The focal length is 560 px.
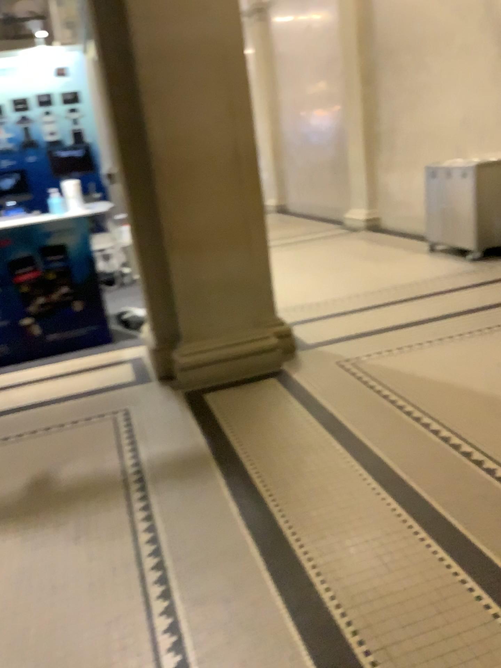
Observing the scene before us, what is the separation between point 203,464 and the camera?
2775 millimetres

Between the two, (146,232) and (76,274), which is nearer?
(146,232)

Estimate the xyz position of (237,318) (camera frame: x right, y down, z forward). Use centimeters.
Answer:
(-8, -6, 383)

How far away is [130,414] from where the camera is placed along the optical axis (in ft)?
11.2

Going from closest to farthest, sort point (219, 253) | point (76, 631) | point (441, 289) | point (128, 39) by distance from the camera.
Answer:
1. point (76, 631)
2. point (128, 39)
3. point (219, 253)
4. point (441, 289)

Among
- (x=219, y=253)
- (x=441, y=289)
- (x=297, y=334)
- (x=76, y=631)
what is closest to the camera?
(x=76, y=631)

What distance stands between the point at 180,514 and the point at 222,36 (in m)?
2.71

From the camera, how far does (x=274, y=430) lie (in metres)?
3.02

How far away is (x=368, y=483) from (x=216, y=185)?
204 centimetres

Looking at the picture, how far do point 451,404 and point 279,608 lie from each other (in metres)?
1.67

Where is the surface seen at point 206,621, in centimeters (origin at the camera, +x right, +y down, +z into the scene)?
(-14, 96, 184)

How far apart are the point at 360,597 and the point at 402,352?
224cm

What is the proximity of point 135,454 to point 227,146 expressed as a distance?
1.97 meters

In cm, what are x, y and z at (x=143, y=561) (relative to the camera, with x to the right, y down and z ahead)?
(-40, 90, 216)

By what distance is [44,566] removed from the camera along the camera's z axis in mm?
2207

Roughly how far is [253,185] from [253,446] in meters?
1.73

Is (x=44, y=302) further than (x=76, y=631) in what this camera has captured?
Yes

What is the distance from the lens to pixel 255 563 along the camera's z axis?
2.07m

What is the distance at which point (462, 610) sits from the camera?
69.3 inches

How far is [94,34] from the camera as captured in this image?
10.8 ft

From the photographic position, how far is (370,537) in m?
2.12

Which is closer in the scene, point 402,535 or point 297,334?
point 402,535

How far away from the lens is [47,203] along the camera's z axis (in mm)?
4688
